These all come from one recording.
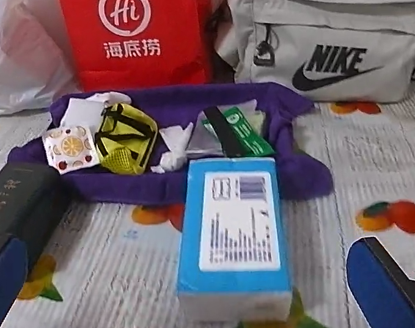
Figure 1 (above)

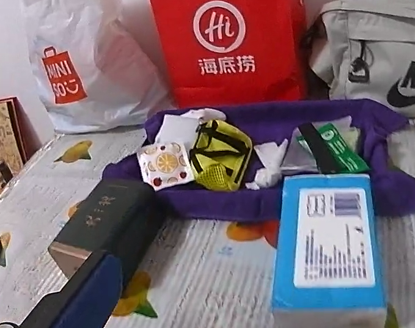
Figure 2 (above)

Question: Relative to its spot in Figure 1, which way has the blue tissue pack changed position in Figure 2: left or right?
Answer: Right.

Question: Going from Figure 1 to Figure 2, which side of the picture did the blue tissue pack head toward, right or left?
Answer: Right.

